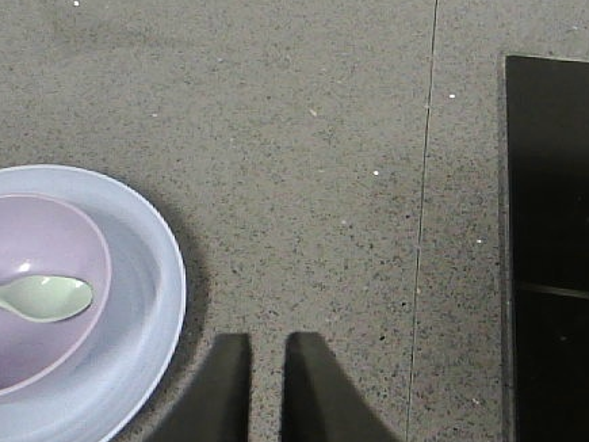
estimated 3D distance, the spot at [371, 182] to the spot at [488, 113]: 0.117 meters
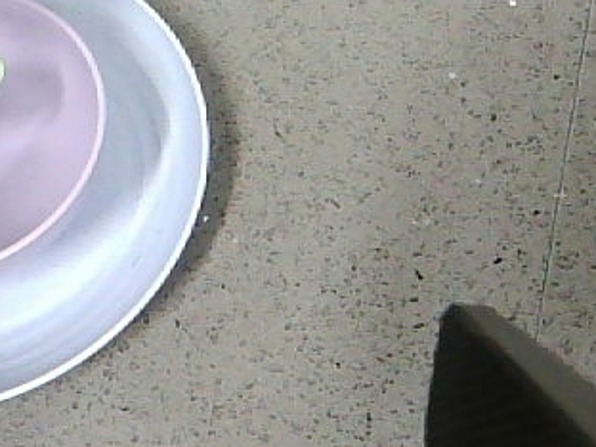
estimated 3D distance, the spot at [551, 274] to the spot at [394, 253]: 0.062 meters
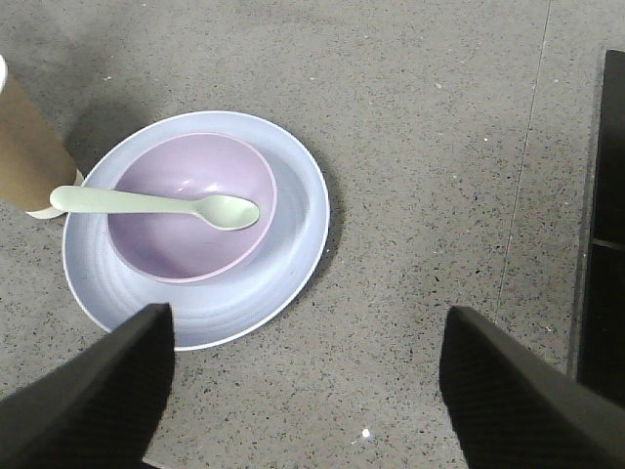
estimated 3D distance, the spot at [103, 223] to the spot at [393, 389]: 0.275 meters
